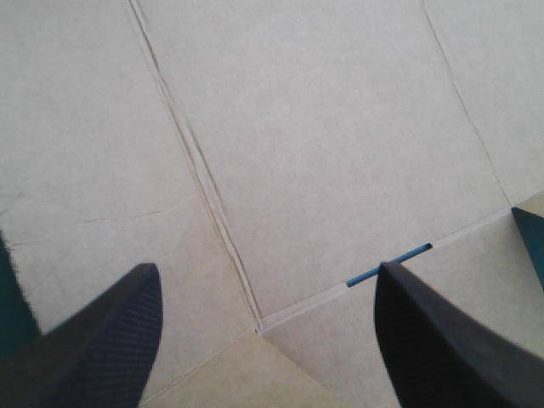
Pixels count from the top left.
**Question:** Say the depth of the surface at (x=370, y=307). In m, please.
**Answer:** The depth is 0.253 m.

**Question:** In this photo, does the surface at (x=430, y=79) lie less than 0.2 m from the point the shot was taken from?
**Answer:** No.

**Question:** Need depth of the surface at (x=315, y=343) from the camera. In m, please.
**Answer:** The surface at (x=315, y=343) sits about 0.245 m away.

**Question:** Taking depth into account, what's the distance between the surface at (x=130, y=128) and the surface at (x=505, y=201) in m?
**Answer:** roughly 0.237 m

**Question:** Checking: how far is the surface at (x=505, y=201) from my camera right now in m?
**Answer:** 0.276 m from the camera.

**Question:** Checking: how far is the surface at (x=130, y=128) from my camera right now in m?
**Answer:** Somewhere near 0.231 m.

